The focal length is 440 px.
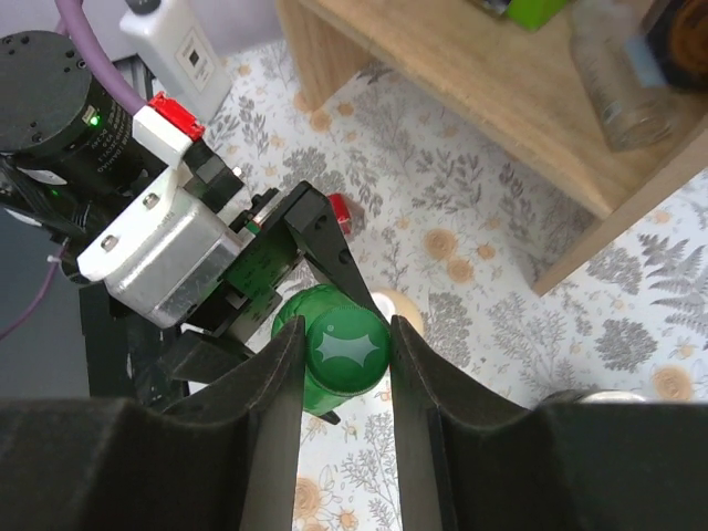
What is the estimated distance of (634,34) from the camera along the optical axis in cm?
29.0

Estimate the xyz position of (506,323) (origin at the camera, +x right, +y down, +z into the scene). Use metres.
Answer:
(0.172, 0.061, 0.493)

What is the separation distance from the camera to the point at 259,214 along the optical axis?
0.685ft

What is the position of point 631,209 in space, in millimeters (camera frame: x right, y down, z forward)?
(180, -39, 280)

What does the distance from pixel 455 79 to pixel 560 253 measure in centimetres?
26.6

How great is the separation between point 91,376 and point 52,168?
1.451ft

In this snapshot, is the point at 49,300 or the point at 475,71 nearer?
the point at 475,71

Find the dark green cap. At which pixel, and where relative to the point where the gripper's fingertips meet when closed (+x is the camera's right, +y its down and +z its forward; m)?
(346, 345), offset (-0.001, 0.005, -0.011)

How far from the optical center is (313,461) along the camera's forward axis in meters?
0.48

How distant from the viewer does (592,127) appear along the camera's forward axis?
31.6 cm

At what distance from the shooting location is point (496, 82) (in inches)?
13.25

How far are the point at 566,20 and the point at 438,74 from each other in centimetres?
11.2

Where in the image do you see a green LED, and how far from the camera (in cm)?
[93,118], 17.6 cm

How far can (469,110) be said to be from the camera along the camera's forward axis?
13.14 inches

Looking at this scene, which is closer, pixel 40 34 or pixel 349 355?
pixel 349 355

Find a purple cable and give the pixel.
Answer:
[73,23]

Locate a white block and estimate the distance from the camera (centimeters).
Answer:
[201, 58], 55.5 centimeters

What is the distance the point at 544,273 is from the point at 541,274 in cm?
5.0

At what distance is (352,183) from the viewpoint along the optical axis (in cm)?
56.6

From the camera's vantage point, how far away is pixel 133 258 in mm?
139

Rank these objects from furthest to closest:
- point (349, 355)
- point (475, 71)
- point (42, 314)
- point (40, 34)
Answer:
point (42, 314), point (475, 71), point (40, 34), point (349, 355)
